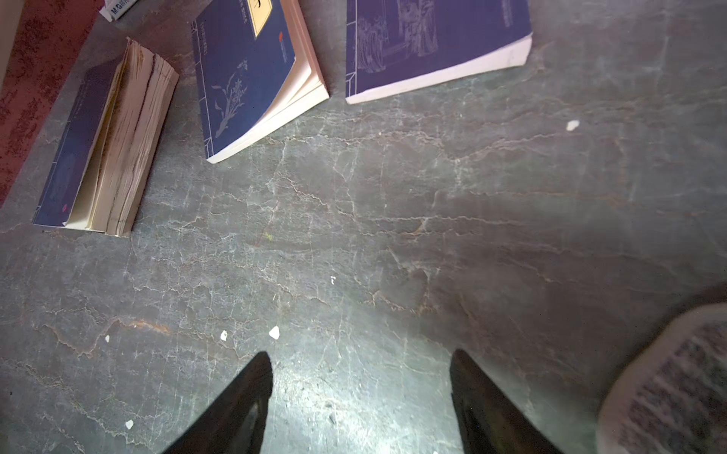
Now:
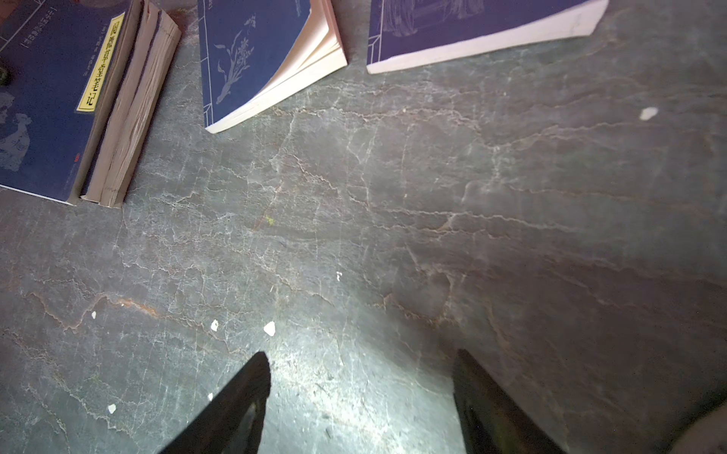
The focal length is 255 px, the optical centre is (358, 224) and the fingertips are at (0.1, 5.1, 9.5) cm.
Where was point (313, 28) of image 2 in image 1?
[299, 68]
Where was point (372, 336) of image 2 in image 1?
[364, 329]
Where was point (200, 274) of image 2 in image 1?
[208, 290]
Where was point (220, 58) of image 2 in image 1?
[216, 97]
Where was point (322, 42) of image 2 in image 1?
[307, 80]
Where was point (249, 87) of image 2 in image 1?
[244, 121]
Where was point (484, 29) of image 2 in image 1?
[440, 64]
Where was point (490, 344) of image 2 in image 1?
[463, 325]
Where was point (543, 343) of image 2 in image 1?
[506, 319]
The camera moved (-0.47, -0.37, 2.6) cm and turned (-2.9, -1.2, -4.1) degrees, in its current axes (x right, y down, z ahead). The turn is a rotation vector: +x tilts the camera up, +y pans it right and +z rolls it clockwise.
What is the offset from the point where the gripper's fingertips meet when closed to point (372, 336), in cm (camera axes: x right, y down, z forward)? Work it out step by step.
Match in image 1: (364, 329)
Lens distortion: small
Corrected for the turn = (364, 329) rotated by (2.9, 1.2, 4.1) degrees = (362, 315)
Shift in y = 315 - 336 = -21 px
Pixels from centre = 315 - 224 = 91 px
Depth = (focal length · move down - pixels from centre · move ahead) / shift = (255 · (-0.37) - 91 · 2.6) / (-21) = (-94.35 - 236.6) / (-21) = -330.95 / (-21) = 15.8 cm
Right of the camera ≈ 0.8 cm
Down from the camera ≈ 6.5 cm
Offset = (right, down, depth) - fingertips = (0.8, 6.5, 15.8) - (0.1, 5.1, 9.5) = (0.7, 1.4, 6.3) cm
Between the fingers? no
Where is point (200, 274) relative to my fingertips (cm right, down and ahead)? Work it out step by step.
Match in image 1: (208, 290)
Lens distortion: small
Corrected for the turn = (208, 290) rotated by (2.9, 1.2, 4.1) degrees = (213, 265)
Shift in x = 213 - 200 = 13 px
Pixels from centre = 213 - 358 = -145 px
Depth = (focal length · move right - pixels from centre · move ahead) / shift = (255 · (-0.47) - (-145) · 2.6) / 13 = (-119.85 - (-377)) / 13 = 257.15 / 13 = 19.8 cm
Right of the camera ≈ -12.3 cm
Down from the camera ≈ 3.6 cm
Offset = (right, down, depth) - fingertips = (-12.3, 3.6, 19.8) - (0.1, 5.1, 9.5) = (-12.4, -1.5, 10.3) cm
Between the fingers? no
